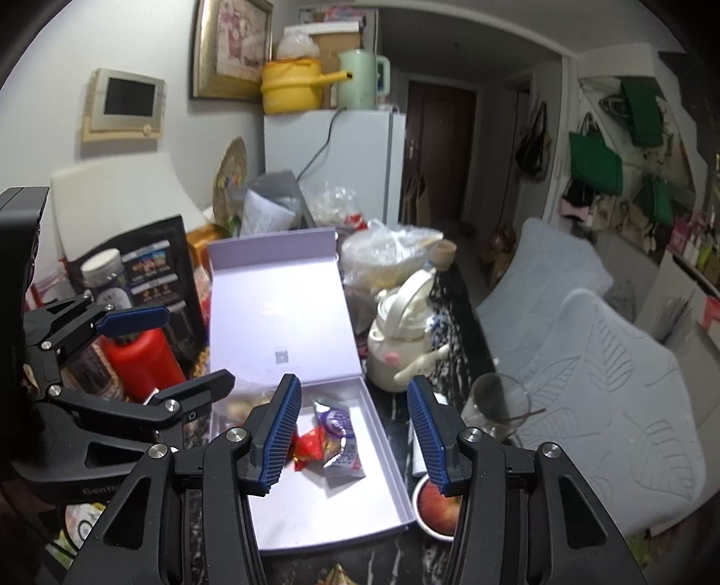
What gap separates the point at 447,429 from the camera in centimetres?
8.4

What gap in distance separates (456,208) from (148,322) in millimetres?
3993

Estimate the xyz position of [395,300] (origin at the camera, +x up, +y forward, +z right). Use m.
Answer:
(0.008, 0.338, 0.051)

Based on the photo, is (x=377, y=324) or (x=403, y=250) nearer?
(x=377, y=324)

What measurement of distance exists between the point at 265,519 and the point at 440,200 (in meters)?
3.93

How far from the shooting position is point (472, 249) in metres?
2.90

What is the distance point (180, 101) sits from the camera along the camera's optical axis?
46.7 centimetres

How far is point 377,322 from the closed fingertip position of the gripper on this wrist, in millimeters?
266

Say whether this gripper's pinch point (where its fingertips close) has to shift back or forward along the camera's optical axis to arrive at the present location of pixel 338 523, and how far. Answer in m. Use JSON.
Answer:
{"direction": "forward", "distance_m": 0.132}

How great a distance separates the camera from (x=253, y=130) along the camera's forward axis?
2.921 ft

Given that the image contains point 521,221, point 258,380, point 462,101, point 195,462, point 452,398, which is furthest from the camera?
point 462,101

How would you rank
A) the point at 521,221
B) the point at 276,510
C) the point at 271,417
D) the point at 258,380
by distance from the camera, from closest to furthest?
1. the point at 271,417
2. the point at 276,510
3. the point at 258,380
4. the point at 521,221

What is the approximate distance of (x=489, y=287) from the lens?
7.022ft

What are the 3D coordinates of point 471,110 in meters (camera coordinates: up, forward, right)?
(2.563, 2.713, 1.531)

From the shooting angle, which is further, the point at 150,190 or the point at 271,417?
the point at 150,190

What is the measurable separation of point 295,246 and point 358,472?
366mm

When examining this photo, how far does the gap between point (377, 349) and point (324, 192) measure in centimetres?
49.9

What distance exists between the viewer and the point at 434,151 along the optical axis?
3162 mm

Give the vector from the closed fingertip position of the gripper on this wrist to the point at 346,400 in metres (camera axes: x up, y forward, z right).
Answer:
(-0.110, 0.289, -0.013)

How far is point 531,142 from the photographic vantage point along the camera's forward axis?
1475 millimetres

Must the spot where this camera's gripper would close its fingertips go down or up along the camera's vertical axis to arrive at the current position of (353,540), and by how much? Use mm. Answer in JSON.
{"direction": "down", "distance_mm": 213}

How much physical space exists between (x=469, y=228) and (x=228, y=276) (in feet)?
11.19

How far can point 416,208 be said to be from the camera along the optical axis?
1.04 metres

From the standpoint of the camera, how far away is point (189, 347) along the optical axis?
42.6 centimetres

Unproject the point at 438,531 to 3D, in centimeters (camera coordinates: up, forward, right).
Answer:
(-23.6, 21.1, 8.9)

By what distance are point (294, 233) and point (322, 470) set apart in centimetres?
36.6

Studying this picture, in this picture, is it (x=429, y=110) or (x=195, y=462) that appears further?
(x=429, y=110)
